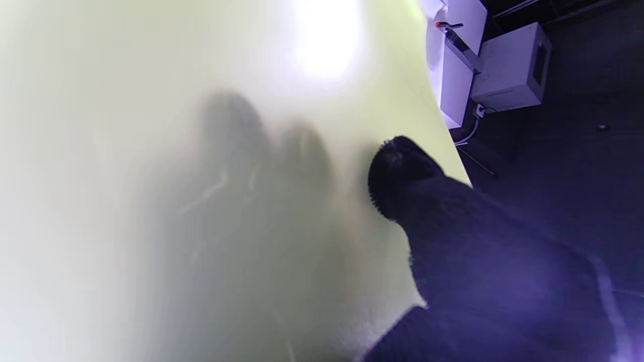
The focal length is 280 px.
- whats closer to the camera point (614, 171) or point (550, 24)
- point (614, 171)
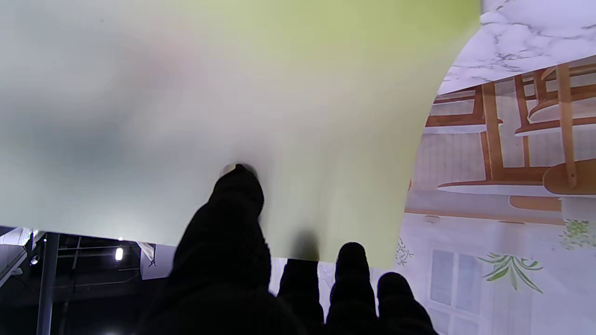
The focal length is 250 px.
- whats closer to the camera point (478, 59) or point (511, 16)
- point (511, 16)
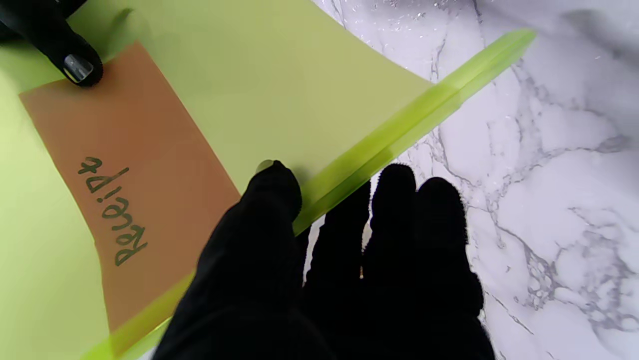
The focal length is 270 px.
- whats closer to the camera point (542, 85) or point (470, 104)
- point (542, 85)
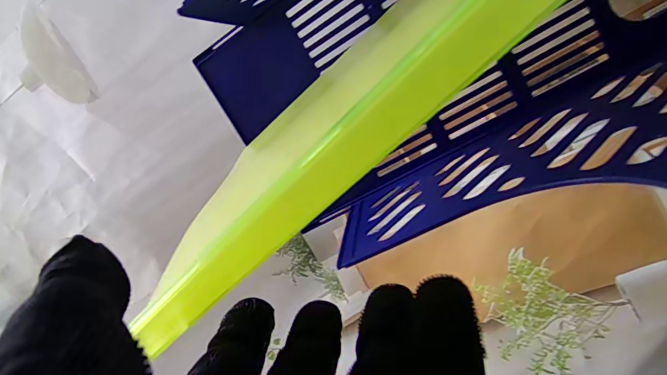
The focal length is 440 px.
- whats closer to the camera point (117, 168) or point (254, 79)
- point (254, 79)
